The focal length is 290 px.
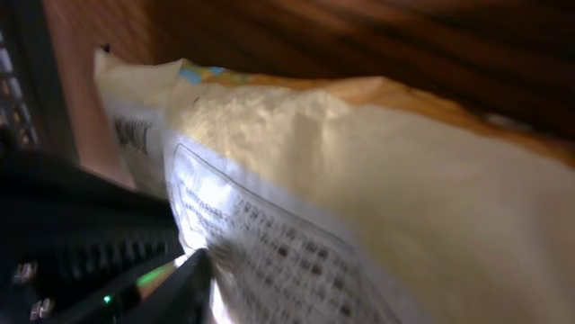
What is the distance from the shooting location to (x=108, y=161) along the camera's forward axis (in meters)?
0.34

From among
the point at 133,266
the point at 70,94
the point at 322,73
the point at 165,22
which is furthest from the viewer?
the point at 70,94

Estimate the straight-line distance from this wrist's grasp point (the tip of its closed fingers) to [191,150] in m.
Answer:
0.05

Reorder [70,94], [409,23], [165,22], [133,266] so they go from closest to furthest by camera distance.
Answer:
1. [409,23]
2. [133,266]
3. [165,22]
4. [70,94]

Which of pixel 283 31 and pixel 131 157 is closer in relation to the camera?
pixel 283 31

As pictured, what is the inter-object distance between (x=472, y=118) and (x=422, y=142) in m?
0.01

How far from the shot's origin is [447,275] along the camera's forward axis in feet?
0.18

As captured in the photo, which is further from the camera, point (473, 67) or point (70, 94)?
point (70, 94)

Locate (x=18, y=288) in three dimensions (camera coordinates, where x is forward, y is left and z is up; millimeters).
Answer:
(103, 95, -45)

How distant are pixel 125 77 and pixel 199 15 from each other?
0.04 metres

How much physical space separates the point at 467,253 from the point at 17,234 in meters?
0.13

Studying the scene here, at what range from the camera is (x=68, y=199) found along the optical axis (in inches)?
4.75

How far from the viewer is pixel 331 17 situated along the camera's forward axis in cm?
8.5

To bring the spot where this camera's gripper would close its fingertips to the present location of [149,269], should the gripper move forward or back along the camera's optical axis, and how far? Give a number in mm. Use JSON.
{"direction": "forward", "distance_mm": 33}

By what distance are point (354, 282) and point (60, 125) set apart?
0.51 meters

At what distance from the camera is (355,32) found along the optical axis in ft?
0.27

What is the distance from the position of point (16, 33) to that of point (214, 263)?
16.76 inches

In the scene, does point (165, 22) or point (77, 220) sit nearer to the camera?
point (77, 220)

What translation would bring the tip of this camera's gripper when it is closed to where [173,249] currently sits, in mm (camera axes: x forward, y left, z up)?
(35, 49, -5)

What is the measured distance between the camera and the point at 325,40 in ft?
0.29

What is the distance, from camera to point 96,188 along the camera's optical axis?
127mm

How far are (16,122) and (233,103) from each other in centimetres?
45.1

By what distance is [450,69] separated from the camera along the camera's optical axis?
0.07m

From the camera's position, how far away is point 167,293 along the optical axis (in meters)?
0.07

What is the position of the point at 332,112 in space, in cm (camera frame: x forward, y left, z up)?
(7.6, -1.2, 1.3)

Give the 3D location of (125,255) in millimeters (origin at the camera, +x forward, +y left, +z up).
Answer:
(119, 66, -39)

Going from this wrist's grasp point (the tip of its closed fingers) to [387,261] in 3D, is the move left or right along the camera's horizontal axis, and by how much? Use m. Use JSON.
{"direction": "right", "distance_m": 0.022}
